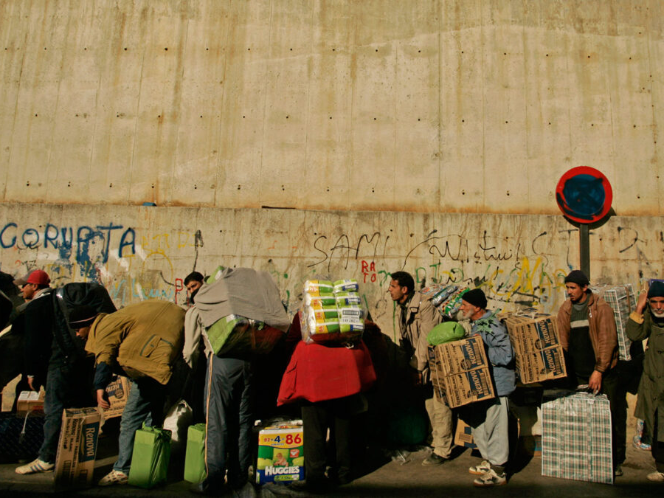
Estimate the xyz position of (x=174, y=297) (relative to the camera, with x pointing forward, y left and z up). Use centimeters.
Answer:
(764, 240, -75)

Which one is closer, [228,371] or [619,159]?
[228,371]

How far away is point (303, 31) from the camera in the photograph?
8304 millimetres

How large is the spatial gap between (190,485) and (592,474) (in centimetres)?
396

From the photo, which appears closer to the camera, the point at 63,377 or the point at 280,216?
the point at 63,377

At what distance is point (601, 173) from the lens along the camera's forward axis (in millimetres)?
7452

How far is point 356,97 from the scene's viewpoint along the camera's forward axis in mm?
8073

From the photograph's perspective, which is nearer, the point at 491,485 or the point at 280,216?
the point at 491,485

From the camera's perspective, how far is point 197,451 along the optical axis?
4.82 m

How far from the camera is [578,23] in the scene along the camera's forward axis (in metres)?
7.99

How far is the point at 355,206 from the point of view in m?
7.88

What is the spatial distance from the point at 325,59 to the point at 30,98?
5.00m

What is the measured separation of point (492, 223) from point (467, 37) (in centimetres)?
333

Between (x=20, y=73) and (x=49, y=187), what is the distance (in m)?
2.09

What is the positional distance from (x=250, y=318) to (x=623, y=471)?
429 centimetres

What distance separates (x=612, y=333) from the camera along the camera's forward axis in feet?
15.6

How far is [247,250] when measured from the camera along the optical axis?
7.57m

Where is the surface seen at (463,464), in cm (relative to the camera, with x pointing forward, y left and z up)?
(522, -147, -239)

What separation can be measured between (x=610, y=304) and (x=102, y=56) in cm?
874

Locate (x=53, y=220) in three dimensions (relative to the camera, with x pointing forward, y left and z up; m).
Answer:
(7.90, 4.31, 0.45)

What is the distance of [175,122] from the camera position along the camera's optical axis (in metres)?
8.26
